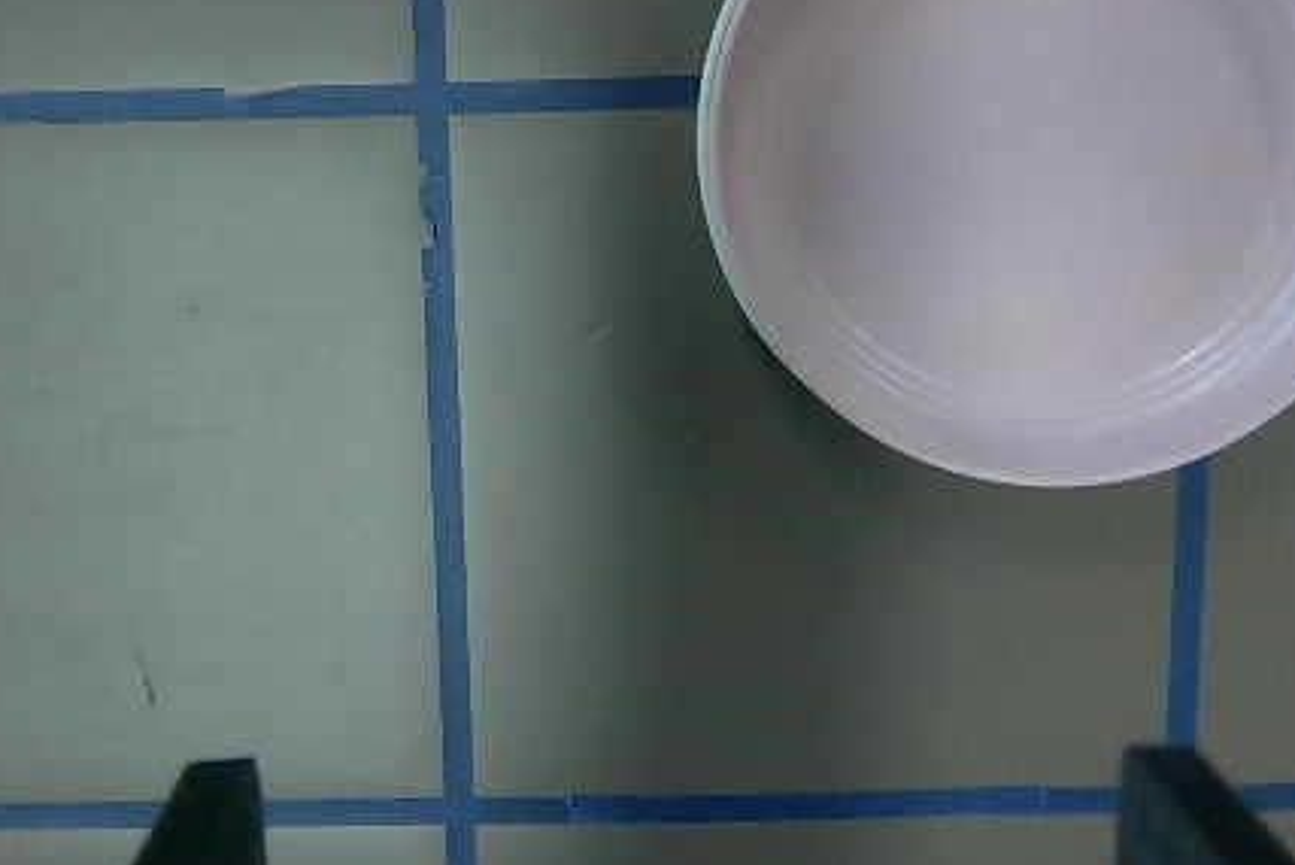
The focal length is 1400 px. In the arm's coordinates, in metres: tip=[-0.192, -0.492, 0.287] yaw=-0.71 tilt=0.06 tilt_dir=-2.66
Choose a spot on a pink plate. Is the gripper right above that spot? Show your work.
Pink plate: at (1066, 83)
Going straight down, the gripper lands at: (630, 313)
Error right in the picture ≈ 0.132 m
Error up in the picture ≈ 0.073 m
Picture right, in the arm's axes = (cos(yaw), sin(yaw)) = (cos(-0.71), sin(-0.71)) = (0.758, -0.652)
Picture up, in the arm's axes = (-sin(yaw), cos(yaw)) = (0.652, 0.758)
Move = error right * picture right + error up * picture up = 0.132 * (0.758, -0.652) + 0.073 * (0.652, 0.758) = (0.148, -0.031) m
Target = tip + move = (-0.192, -0.492) + (0.148, -0.031) = (-0.044, -0.523) m
Distance to move = sqrt(0.148^2 + (-0.031)^2) = 0.151 m
Lined up (within 0.02 m)? 0.151 >= 0.02, so no
